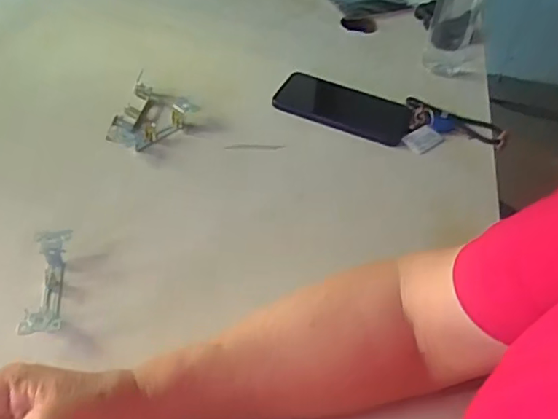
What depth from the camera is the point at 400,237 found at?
0.632 m

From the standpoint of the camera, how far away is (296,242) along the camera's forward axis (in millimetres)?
629

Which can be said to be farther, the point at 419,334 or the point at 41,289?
the point at 41,289

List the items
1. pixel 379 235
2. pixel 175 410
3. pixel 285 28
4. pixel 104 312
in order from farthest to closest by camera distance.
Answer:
pixel 285 28, pixel 379 235, pixel 104 312, pixel 175 410

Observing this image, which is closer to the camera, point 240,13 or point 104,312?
point 104,312

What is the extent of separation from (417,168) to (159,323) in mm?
350

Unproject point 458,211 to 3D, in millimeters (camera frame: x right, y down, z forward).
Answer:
(204, 2, 636)

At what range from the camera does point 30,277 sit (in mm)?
494

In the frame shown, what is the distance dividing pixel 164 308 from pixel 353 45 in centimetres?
54.6

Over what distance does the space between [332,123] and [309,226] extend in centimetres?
14.6

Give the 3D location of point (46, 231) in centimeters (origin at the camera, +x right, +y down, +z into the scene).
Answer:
(-20.9, 2.0, 50.7)

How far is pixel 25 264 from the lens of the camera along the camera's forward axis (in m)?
0.499

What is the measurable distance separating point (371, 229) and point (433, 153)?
0.411ft

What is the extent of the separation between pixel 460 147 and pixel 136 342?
44.0 cm

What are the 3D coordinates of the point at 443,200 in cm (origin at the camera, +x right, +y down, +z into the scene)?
(18.8, -1.1, 64.3)

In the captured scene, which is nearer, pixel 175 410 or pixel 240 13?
pixel 175 410

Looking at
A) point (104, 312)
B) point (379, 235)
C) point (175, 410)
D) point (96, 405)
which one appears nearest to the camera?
point (96, 405)

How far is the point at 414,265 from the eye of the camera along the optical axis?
0.434 meters

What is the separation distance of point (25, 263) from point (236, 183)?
0.231 meters

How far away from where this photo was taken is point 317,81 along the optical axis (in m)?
0.734

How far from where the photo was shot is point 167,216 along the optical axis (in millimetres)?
595

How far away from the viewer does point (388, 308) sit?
41.8 centimetres

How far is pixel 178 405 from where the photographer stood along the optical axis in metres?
0.383
